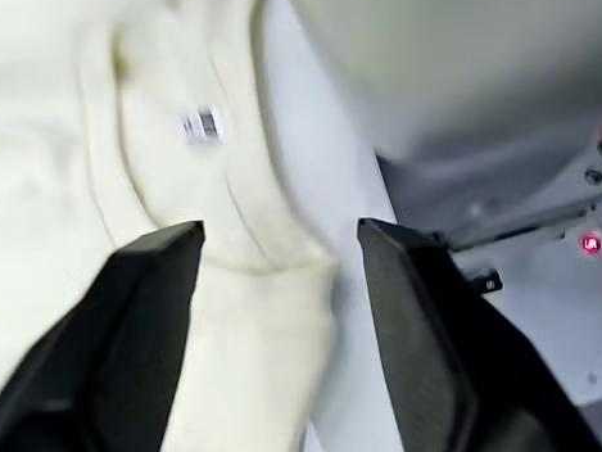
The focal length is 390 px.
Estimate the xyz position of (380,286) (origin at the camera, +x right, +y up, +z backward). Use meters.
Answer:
(0.017, -0.013, -0.081)

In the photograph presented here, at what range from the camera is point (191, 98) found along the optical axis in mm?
167

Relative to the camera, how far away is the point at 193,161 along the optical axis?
0.518 feet

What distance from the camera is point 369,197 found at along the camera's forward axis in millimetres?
144

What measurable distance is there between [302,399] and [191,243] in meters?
0.068

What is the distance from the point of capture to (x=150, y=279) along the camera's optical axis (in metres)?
0.069

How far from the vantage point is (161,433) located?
7.1 cm

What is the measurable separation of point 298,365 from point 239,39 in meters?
0.135

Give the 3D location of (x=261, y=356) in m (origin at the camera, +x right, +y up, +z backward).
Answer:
(-0.014, -0.045, -0.134)

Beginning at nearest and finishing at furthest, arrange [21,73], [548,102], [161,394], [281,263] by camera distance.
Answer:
1. [161,394]
2. [548,102]
3. [281,263]
4. [21,73]

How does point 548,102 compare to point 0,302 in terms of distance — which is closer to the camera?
point 548,102

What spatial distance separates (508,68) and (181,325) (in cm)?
10.2

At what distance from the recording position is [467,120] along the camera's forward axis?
11.1cm

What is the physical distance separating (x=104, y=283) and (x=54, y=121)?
0.145 meters

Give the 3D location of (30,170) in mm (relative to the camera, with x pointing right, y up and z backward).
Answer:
(-118, 24, -172)

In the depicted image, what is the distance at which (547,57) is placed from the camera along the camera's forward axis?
0.095m

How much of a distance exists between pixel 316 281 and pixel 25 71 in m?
0.177

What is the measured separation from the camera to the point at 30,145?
0.575 ft

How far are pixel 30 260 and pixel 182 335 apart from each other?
0.373ft

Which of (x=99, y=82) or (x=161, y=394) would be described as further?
(x=99, y=82)

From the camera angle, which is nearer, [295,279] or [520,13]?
[520,13]

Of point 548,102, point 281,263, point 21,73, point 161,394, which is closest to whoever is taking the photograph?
point 161,394

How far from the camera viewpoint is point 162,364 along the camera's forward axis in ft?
0.239
